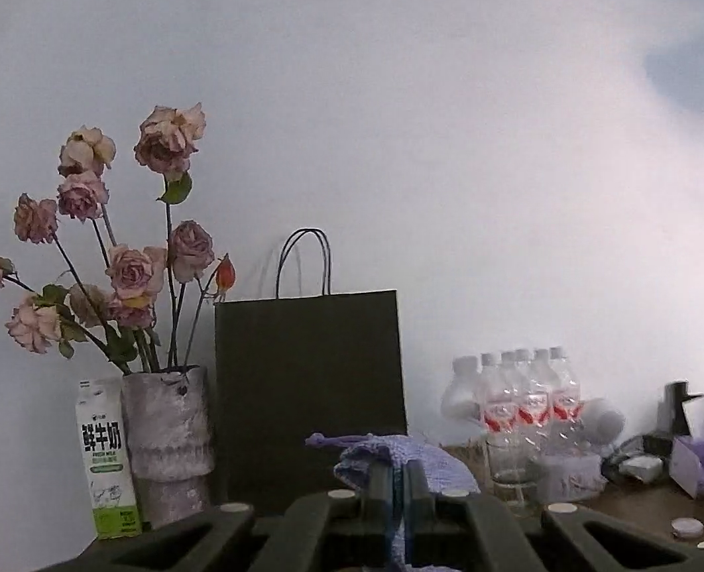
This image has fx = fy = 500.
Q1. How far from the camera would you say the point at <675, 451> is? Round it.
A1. Around 24 inches.

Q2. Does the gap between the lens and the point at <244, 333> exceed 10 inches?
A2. Yes.

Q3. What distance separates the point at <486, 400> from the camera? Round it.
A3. Around 29 inches.

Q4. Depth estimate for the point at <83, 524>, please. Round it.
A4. Around 27 inches.

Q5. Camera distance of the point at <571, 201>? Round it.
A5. Around 33 inches.

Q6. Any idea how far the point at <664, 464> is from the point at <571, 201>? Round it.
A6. Around 20 inches.

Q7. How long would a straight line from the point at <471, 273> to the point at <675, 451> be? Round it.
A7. Around 17 inches.

